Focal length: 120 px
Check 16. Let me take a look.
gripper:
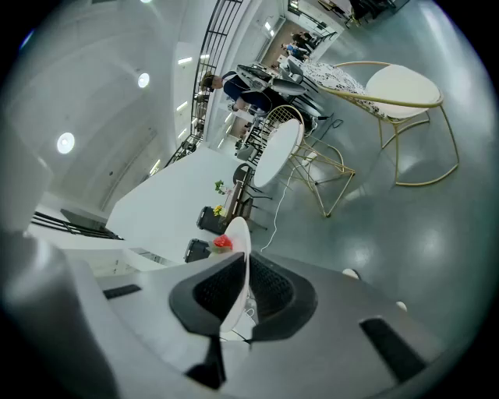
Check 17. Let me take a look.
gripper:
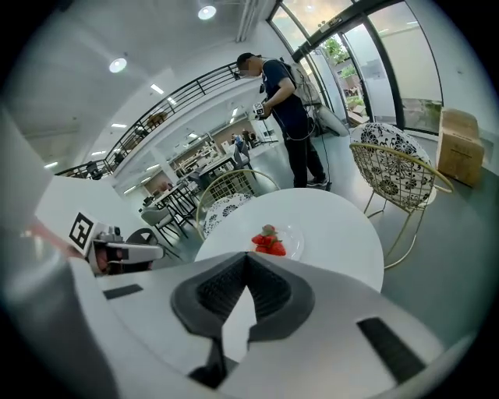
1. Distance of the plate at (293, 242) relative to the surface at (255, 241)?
0.09 meters
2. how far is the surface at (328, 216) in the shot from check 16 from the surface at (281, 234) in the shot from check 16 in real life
0.62 meters
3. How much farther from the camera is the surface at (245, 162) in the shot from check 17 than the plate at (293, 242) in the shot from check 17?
1.92 meters
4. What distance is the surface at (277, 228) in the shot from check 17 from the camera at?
0.33 meters
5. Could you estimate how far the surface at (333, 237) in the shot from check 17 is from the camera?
0.22 meters
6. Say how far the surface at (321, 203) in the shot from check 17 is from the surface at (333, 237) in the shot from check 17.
0.12 meters
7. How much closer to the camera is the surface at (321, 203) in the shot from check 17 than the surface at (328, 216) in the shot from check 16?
0.54 meters
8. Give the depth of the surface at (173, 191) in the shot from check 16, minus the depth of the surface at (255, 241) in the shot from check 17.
2.52 meters
